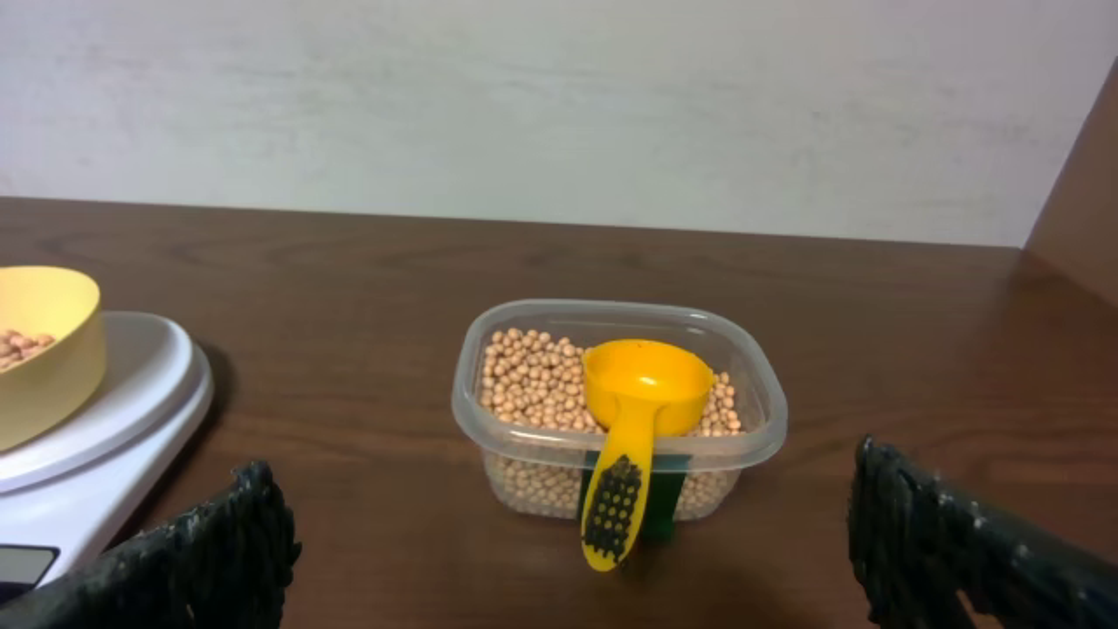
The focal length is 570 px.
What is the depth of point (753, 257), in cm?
58.2
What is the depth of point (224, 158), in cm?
56.7
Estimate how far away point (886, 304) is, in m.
0.517
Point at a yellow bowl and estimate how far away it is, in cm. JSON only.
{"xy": [48, 296], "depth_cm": 30.8}
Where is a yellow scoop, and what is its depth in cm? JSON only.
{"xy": [650, 381], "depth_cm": 30.1}
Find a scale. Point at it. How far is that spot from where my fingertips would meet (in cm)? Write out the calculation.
Where the fingertips would meet: at (552, 519), depth ≈ 9.5 cm
Scale: at (79, 474), depth ≈ 26.8 cm
Ahead = object depth − fingertip depth = 26.8 − 9.5 = 17.3 cm
Right of the fingertips ≈ -22.6 cm
Down from the fingertips ≈ 4.3 cm
Total distance = √(ahead² + right² + down²) = √(17.3² + (-22.6)² + 4.3²) = 28.8 cm
